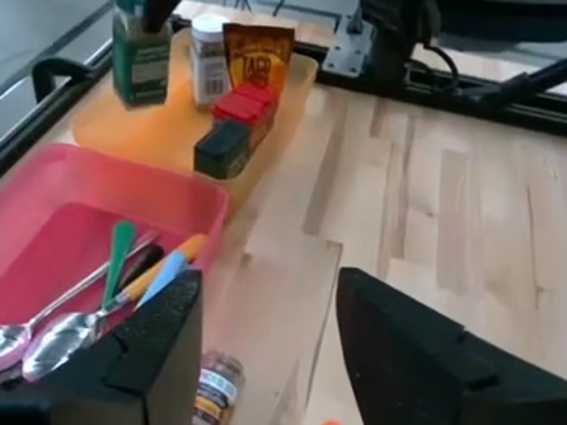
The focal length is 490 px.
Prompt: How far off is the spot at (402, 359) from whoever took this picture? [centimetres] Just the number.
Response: 7.7

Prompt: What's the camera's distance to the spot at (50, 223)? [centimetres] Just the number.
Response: 45.3

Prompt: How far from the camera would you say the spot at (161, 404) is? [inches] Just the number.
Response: 2.6

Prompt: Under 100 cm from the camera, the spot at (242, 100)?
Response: Yes

